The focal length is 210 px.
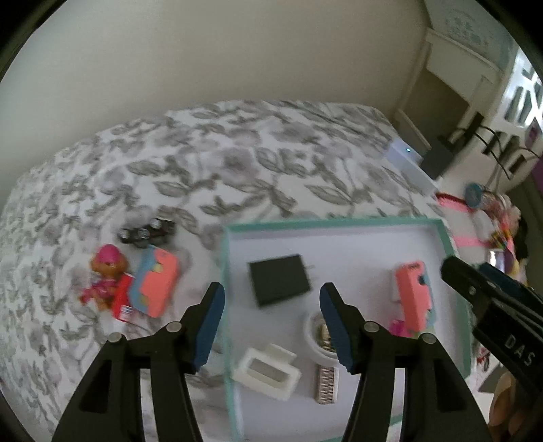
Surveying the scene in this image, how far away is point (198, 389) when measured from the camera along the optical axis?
0.518 ft

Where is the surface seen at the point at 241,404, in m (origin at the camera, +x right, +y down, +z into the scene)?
(-0.029, 0.166, 0.151)

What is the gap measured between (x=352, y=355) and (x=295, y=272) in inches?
4.91

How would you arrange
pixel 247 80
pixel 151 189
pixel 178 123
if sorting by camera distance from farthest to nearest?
pixel 247 80
pixel 178 123
pixel 151 189

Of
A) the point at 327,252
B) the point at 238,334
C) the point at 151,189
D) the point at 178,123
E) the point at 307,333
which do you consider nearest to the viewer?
the point at 307,333

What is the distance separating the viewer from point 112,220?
0.237 metres

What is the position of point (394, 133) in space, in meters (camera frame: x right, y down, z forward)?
(0.272, -0.220, 0.359)

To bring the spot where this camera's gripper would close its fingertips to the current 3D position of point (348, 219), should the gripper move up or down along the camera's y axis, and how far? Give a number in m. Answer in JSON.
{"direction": "up", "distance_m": 0.050}

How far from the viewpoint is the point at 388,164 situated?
30.7cm

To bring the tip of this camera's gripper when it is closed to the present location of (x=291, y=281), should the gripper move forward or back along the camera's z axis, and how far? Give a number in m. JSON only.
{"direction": "forward", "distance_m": 0.054}

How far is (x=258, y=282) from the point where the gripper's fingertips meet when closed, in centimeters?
5.1

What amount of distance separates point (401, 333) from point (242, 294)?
17.7 cm

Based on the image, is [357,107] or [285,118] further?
[357,107]

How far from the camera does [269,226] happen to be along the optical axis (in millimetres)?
213

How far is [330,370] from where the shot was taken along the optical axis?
154 mm

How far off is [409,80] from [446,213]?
362mm

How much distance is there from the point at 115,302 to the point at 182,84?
1.423 feet

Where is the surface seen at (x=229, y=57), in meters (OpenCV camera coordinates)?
(-0.085, -0.363, 0.310)

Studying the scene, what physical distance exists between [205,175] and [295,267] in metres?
0.180

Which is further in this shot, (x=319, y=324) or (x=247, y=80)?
(x=247, y=80)

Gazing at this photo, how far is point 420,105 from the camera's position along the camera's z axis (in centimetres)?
34.8

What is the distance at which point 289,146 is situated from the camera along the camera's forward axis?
306 mm

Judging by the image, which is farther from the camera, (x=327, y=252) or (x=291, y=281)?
(x=327, y=252)

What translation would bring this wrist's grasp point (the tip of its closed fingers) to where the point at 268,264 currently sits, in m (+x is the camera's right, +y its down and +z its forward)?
(-0.001, -0.007, 0.059)

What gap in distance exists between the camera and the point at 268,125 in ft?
1.081

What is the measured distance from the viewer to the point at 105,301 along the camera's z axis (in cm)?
17.1

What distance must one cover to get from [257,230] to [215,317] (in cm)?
13.1
